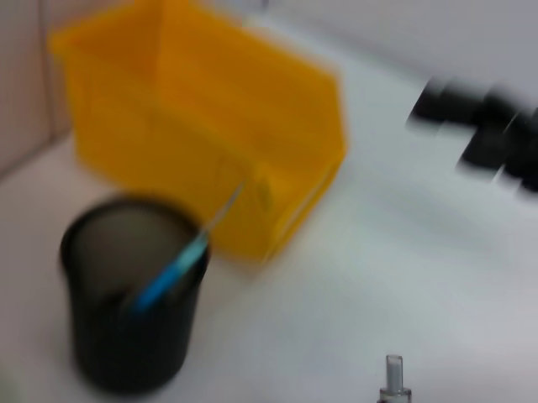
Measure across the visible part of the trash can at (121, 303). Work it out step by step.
Real size ≈ 12.8 cm
Opposite edges: (102, 388), (147, 198)
Size in pixels = √((147 − 102)² + (388 − 198)²) = 195 px
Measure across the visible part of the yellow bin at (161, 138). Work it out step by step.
Real size ≈ 25.7 cm
Opposite edges: (67, 28), (323, 192)
Size in pixels = √((323 − 67)² + (192 − 28)²) = 304 px
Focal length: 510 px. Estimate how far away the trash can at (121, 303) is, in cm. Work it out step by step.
Depth = focal length × real size / size in pixels = 510 × 12.8 / 195 = 33.5 cm
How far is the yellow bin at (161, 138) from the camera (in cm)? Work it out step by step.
Depth = focal length × real size / size in pixels = 510 × 25.7 / 304 = 43.1 cm
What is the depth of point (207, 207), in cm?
43.0
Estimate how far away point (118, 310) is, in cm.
28.2
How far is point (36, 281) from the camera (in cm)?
39.9
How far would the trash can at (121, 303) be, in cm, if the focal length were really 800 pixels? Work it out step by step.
Depth = focal length × real size / size in pixels = 800 × 12.8 / 195 = 52.5 cm
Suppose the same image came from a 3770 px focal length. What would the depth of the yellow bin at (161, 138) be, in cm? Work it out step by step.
Depth = focal length × real size / size in pixels = 3770 × 25.7 / 304 = 318.7 cm
